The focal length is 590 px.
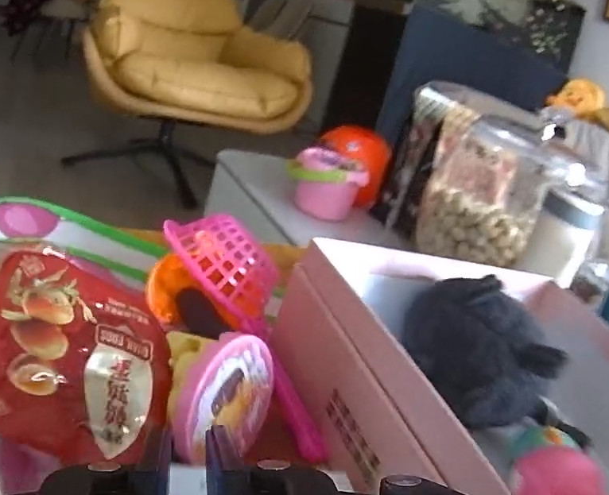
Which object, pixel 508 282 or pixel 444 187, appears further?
pixel 444 187

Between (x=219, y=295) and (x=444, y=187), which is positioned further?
(x=444, y=187)

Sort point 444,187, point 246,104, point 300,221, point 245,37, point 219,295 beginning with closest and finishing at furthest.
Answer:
point 219,295, point 444,187, point 300,221, point 246,104, point 245,37

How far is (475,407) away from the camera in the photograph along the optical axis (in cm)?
27.8

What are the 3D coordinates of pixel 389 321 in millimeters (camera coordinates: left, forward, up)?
(-49, 335, -41)

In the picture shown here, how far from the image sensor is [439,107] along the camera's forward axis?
95.0cm

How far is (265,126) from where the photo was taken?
187.1cm

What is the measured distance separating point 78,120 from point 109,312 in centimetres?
263.3

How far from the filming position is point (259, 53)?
204.6cm

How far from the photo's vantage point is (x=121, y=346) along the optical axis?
20.7 centimetres

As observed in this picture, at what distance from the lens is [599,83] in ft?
7.89

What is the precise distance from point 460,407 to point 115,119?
2.69 meters

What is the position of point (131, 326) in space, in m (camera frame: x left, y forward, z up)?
(0.064, 0.215, -0.029)

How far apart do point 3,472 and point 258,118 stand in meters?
1.73

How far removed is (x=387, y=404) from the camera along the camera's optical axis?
22.2cm

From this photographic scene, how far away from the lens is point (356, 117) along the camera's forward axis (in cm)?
242.1

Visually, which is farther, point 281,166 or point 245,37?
point 245,37

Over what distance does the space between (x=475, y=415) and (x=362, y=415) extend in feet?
0.26

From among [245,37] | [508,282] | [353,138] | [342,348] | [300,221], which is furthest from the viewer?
[245,37]

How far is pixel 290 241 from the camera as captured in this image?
0.86 metres

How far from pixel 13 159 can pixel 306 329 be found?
1.98 m

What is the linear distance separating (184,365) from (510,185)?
29.35 inches

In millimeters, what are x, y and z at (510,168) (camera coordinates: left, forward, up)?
(-309, 843, 119)
